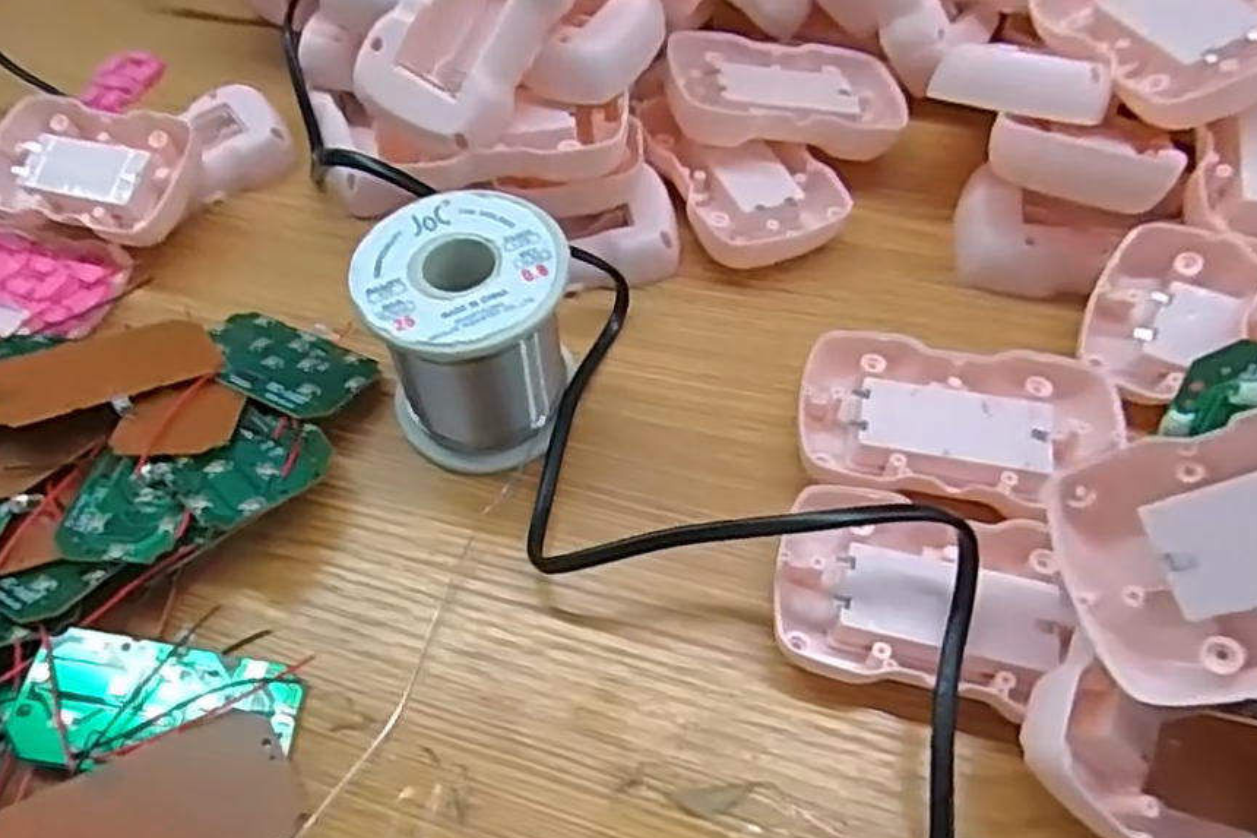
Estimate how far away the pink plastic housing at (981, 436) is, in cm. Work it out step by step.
Edge pixels: (798, 402), (1126, 443)
True size ≈ 9.9 cm
Size in the image = √((1126 - 798)² + (443 - 402)²) = 331 px
Focal length ≈ 890 px
Depth = focal length × true size / size in the image = 890 × 9.9 / 331 = 26.6 cm
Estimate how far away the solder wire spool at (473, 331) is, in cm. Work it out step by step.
Edge pixels: (458, 190), (458, 473)
True size ≈ 8.8 cm
Size in the image = 473 - 190 = 283 px
Depth = focal length × true size / size in the image = 890 × 8.8 / 283 = 27.7 cm
